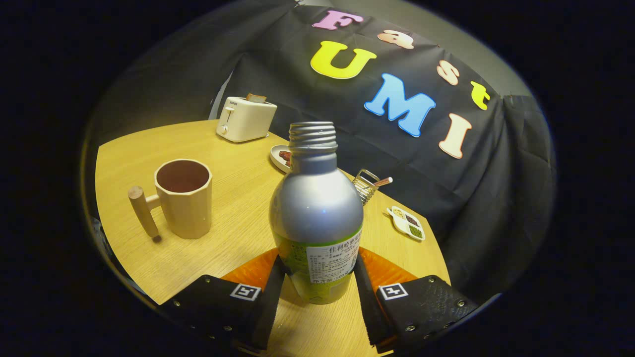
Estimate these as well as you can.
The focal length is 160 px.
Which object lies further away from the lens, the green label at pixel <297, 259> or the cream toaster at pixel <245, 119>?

The cream toaster.

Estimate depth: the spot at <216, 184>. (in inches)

12 inches.

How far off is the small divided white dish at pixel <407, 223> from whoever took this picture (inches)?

19 inches.

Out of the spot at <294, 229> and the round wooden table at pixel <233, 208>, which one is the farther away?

The round wooden table at pixel <233, 208>.

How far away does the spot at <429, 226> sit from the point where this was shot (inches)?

22 inches.

